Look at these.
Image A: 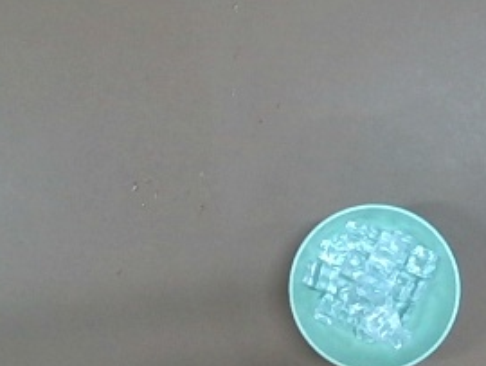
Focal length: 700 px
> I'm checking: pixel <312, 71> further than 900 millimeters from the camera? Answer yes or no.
No.
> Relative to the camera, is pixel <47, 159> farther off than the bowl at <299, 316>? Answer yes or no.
Yes.
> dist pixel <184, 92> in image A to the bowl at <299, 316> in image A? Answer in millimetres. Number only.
217
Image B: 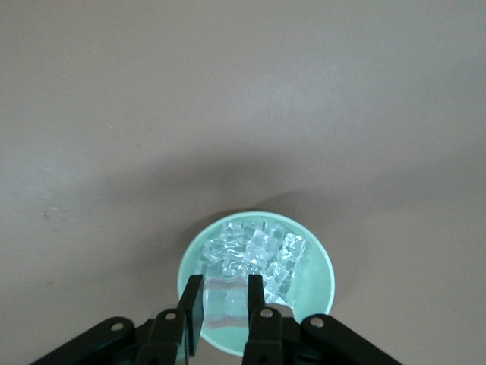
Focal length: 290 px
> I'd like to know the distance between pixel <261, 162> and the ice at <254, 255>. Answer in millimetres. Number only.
88
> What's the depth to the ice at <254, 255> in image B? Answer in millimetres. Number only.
273
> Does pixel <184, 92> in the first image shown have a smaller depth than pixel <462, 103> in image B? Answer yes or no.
No.
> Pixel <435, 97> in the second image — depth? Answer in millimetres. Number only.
271
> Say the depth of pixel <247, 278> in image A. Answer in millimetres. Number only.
610
